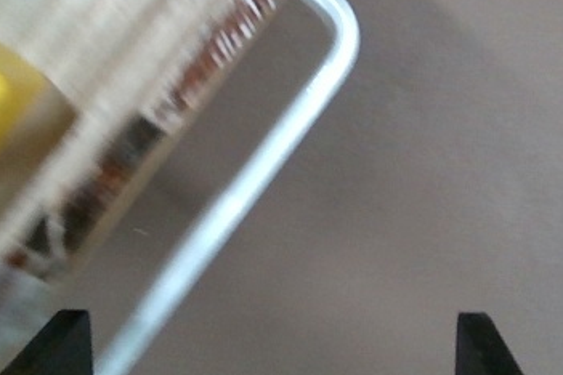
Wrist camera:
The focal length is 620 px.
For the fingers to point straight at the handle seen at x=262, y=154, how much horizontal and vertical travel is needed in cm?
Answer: left by 1.7 / up by 2.4
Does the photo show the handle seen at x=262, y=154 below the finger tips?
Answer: no
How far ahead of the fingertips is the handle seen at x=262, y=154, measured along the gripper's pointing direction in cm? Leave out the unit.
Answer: 16.9
